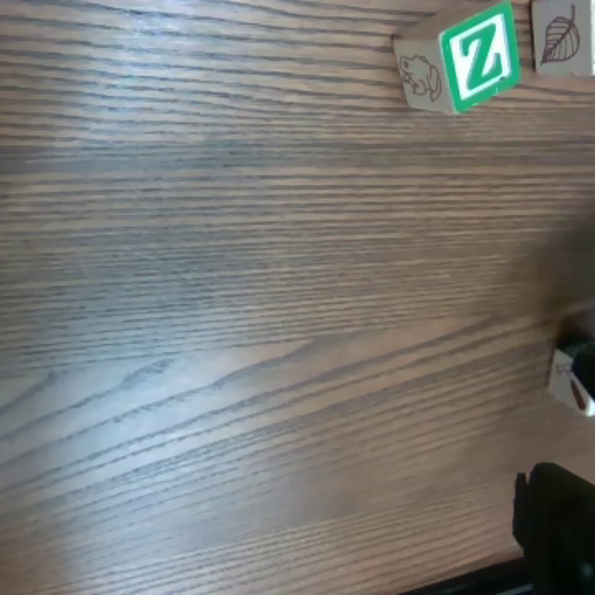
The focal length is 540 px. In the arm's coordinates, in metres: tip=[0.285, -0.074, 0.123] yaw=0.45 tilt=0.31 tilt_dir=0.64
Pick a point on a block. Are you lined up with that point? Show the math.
Block: pixel (456, 50)
Spot straight below the gripper: (135, 257)
Gap right in the image ≈ 0.113 m
Gap up in the image ≈ 0.077 m
Image right, in the arm's axes = (cos(yaw), sin(yaw)) = (cos(0.45), sin(0.45)) = (0.900, 0.435)
Image up, in the arm's axes = (-sin(yaw), cos(yaw)) = (-0.435, 0.900)
Move = gap right · image right + gap up · image up = 0.113 · (0.900, 0.435) + 0.077 · (-0.435, 0.900) = (0.068, 0.118) m
New position = tip + move = (0.285, -0.074) + (0.068, 0.118) = (0.353, 0.044) m
Distance to move = √(0.068² + 0.118²) = 0.136 m
Lined up (within 0.02 m)? 0.136 ≥ 0.02, so no
